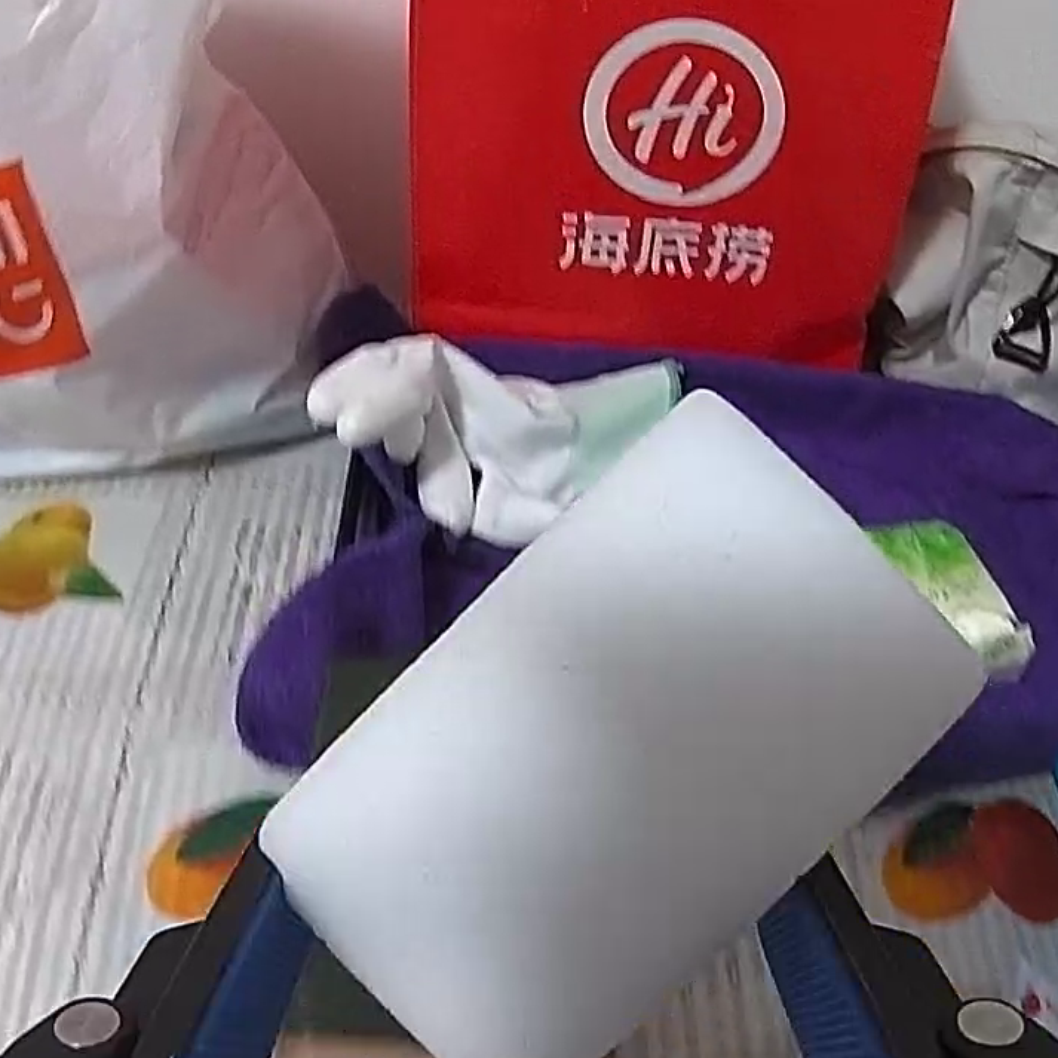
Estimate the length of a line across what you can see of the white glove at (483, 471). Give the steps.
Real size: about 6.9 cm
Opposite edges: (476, 536), (495, 374)
Size in the image = sqrt((495 - 476)^2 + (536 - 374)^2) = 163 px
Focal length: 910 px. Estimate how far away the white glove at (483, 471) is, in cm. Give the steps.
Depth = focal length * real size / size in the image = 910 * 6.9 / 163 = 38.5 cm
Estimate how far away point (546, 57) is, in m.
0.317
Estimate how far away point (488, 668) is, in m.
0.098
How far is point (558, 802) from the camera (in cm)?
9.7
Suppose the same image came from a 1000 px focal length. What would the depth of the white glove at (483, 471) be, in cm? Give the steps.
Depth = focal length * real size / size in the image = 1000 * 6.9 / 163 = 42.3 cm
